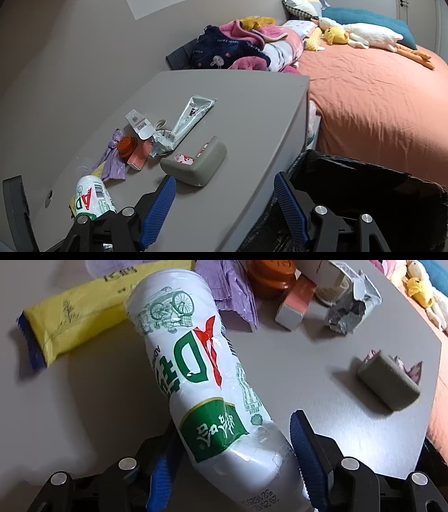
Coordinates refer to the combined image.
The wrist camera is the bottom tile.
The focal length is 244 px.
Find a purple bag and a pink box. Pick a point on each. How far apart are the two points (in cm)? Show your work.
Purple bag: at (216, 269), depth ≈ 17.3 cm
Pink box: at (293, 301), depth ≈ 18.2 cm
Gap across the image ≈ 6.4 cm
Depth gap = 18.2 − 17.3 = 0.9 cm
Straight-line distance = √(gap across the image² + depth gap²) = √(6.4² + 0.9²) = 6.5 cm
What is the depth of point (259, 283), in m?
0.18
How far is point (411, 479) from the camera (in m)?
0.06
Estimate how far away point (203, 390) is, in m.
0.09
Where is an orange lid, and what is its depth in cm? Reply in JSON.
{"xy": [270, 265], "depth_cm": 17.7}
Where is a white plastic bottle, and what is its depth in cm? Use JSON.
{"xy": [208, 379], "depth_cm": 9.1}
